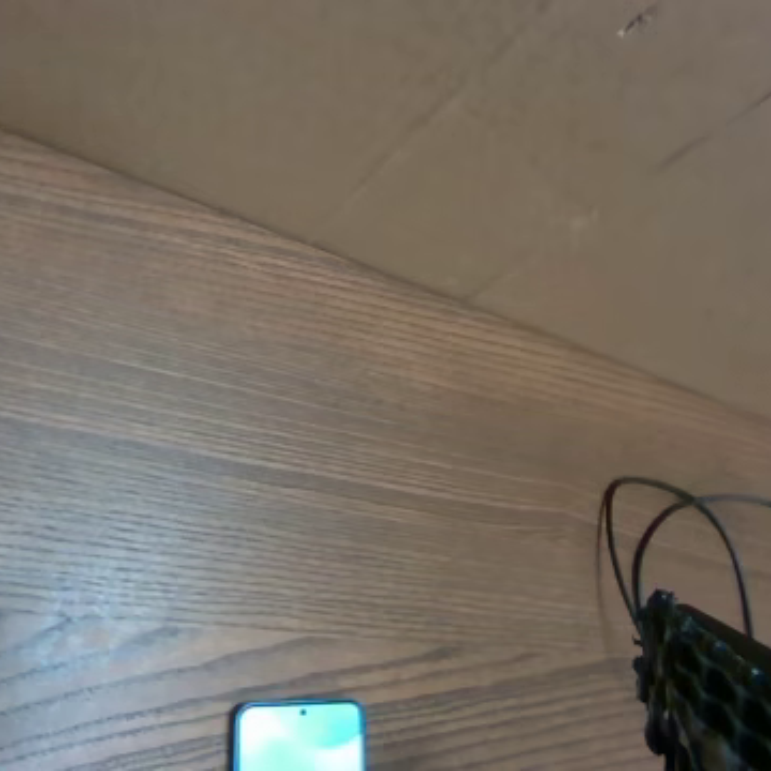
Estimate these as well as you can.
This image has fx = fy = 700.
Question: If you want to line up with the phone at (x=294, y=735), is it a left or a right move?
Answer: Left.

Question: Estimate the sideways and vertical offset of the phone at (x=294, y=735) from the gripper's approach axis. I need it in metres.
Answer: Left: 0.011 metres / down: 0.242 metres.

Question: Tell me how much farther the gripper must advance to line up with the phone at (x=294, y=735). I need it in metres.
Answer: 0.167 metres.

